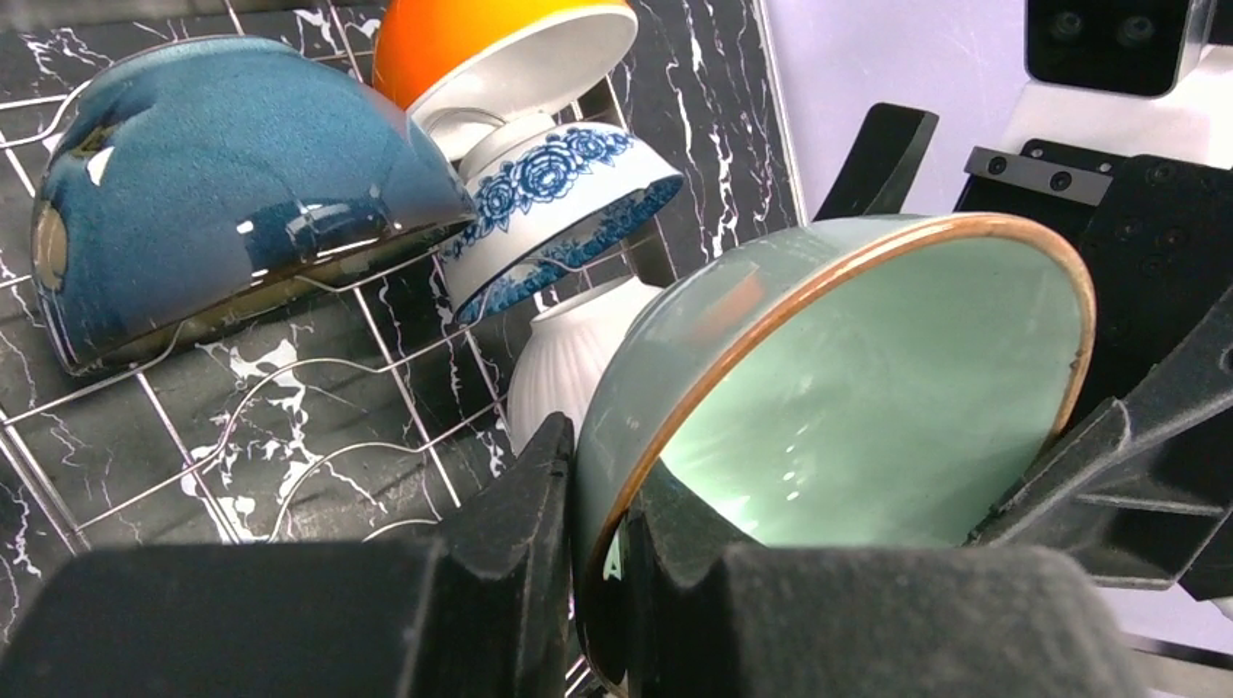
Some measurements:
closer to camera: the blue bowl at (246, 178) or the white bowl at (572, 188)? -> blue bowl
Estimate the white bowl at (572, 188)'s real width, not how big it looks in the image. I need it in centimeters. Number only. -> 9.2
